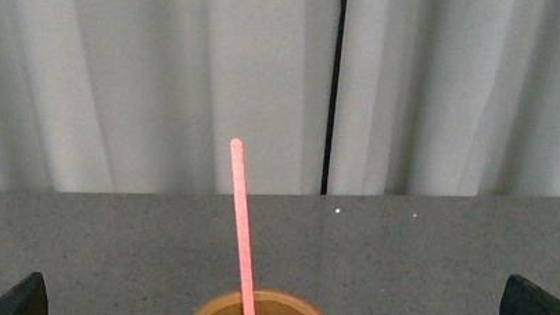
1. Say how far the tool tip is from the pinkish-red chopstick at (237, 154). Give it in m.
0.206
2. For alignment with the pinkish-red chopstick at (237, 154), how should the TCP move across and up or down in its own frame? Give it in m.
0.002 to the right and 0.078 down
